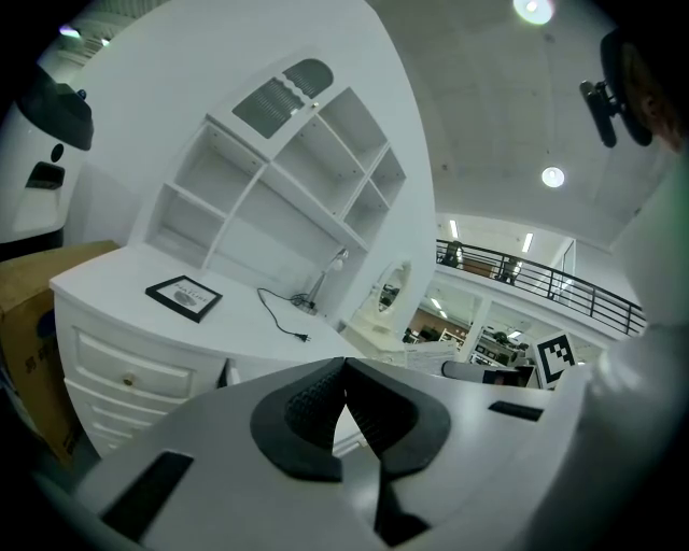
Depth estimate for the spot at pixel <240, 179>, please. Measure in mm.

It's about 623 mm away.

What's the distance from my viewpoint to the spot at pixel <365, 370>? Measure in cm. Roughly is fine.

Somewhere near 9 cm.

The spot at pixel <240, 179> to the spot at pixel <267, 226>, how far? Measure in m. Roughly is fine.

Straight line: 0.27 m.

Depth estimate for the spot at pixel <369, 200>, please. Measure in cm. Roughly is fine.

Estimated at 100 cm.

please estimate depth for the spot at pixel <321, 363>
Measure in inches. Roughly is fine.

Looks like 4 in.

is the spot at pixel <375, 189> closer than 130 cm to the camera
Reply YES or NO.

YES.

